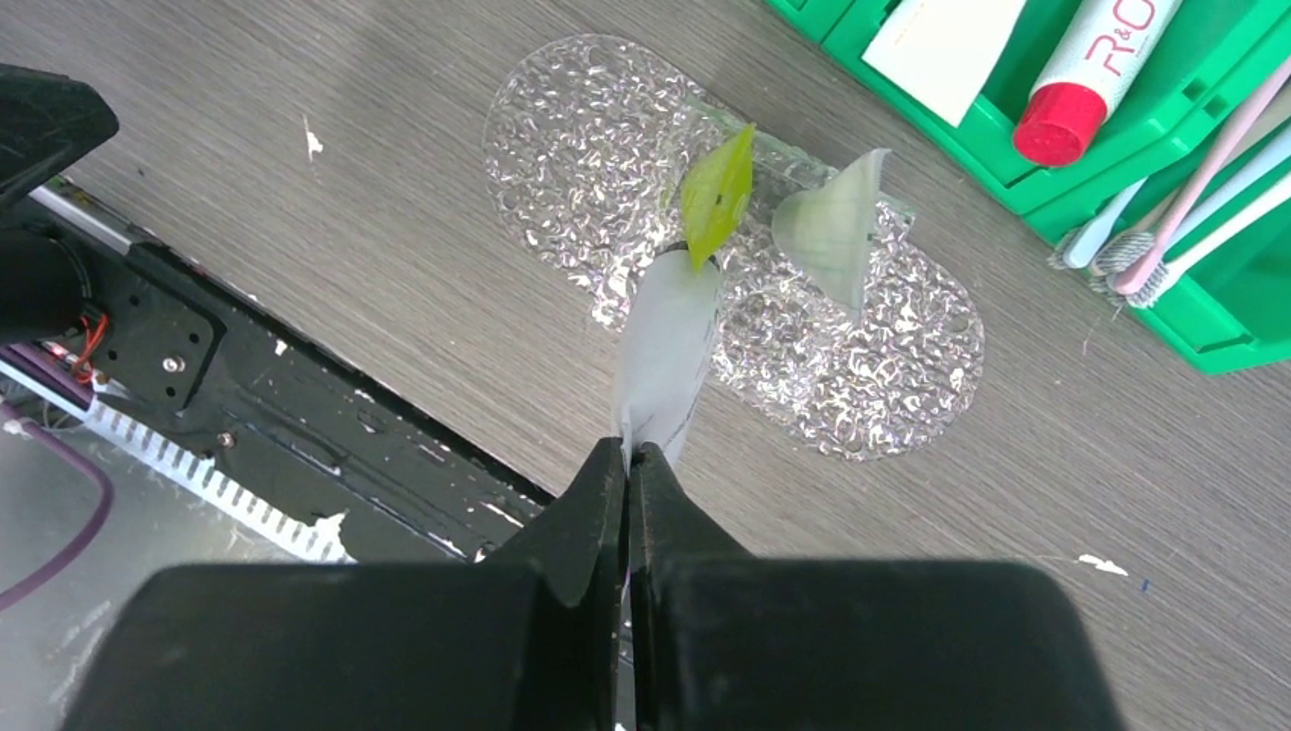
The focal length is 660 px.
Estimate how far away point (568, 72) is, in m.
0.33
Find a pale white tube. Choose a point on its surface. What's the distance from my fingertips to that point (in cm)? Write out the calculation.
Where the fingertips would meet: pixel (624, 454), depth ≈ 14.9 cm
Pale white tube: pixel (1109, 46), depth ≈ 25.0 cm
Ahead = object depth - fingertip depth = 25.0 - 14.9 = 10.1 cm
Right of the fingertips ≈ 18.4 cm
Down from the fingertips ≈ -14.4 cm
Total distance = √(ahead² + right² + down²) = √(10.1² + 18.4² + (-14.4)²) = 25.5 cm
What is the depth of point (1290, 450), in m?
0.34
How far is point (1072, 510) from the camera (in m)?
0.36
